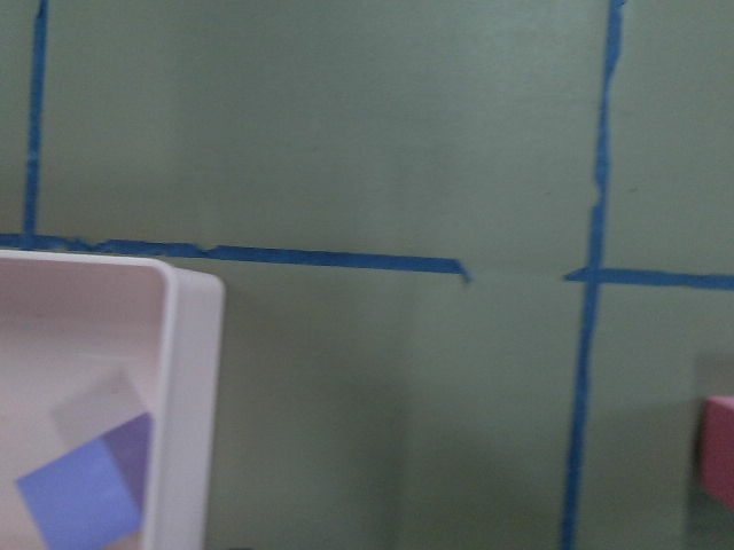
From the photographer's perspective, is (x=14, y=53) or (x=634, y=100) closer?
(x=634, y=100)

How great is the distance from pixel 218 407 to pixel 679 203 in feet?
1.130

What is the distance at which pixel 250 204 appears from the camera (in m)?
0.374

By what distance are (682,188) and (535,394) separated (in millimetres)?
169

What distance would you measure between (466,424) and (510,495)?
57 mm

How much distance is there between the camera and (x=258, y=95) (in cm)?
37.3

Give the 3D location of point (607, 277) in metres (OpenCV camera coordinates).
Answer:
(0.160, 0.003, 0.356)

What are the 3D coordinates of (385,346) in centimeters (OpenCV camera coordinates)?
(1.2, 5.1, 36.8)

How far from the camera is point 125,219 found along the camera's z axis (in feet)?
1.246

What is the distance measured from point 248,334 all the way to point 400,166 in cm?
15.9

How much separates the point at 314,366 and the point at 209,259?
10.6cm

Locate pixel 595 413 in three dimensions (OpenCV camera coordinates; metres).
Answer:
(0.153, 0.094, 0.357)

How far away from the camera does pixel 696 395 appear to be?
353mm

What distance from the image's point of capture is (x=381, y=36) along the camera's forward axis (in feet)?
1.204

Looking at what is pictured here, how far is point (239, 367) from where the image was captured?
0.375 meters

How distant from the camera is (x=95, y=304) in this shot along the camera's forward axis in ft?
1.243

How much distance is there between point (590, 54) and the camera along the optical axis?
14.05 inches

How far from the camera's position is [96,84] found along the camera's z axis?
38.1 centimetres

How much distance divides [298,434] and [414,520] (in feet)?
0.327
